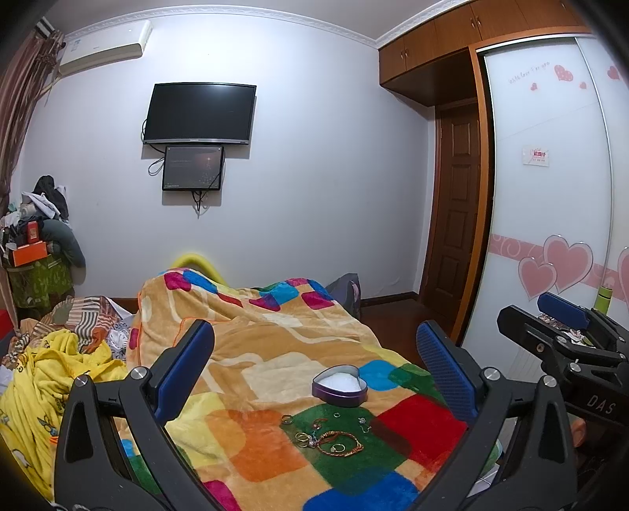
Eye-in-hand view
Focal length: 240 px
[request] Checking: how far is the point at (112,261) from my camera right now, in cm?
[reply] 125.0
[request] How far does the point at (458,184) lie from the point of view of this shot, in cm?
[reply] 180.7
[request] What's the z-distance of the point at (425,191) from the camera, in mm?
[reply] 2169
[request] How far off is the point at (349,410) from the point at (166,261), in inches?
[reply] 60.6
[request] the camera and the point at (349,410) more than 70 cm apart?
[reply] no
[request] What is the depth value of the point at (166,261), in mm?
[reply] 1429
